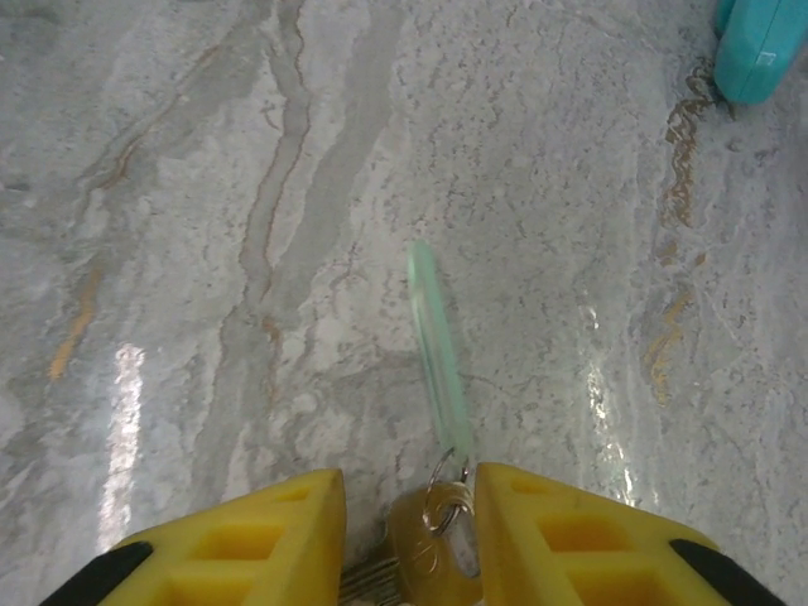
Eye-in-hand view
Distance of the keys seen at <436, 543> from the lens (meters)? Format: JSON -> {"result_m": 0.101}
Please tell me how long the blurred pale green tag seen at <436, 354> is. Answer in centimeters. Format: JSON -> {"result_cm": 5.7}
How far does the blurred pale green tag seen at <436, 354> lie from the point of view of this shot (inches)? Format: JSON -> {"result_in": 4.6}
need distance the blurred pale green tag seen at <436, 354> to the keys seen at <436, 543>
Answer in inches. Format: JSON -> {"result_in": 1.6}
